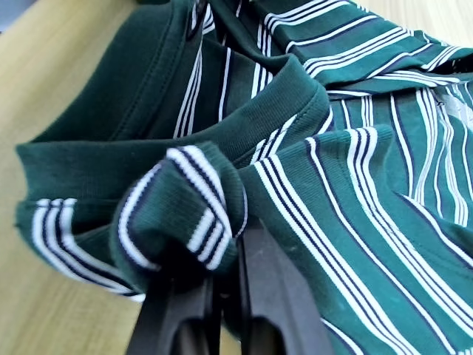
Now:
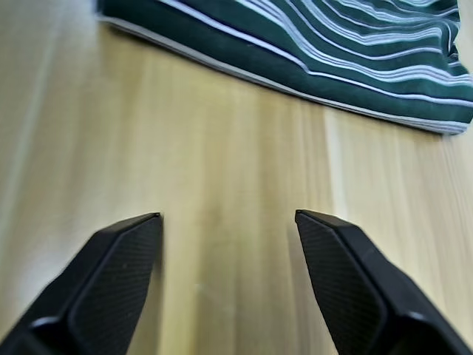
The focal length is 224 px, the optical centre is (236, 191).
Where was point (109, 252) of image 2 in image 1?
on the gripper
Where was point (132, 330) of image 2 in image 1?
on the gripper
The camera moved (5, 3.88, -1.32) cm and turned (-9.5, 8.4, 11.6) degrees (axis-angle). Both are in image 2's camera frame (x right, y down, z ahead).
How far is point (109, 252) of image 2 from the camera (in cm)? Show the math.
In image 1: it moves with the camera, so can't triangulate
Depth ≈ 6.3 cm
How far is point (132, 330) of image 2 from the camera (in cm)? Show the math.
In image 1: it moves with the camera, so can't triangulate
Depth ≈ 7.5 cm
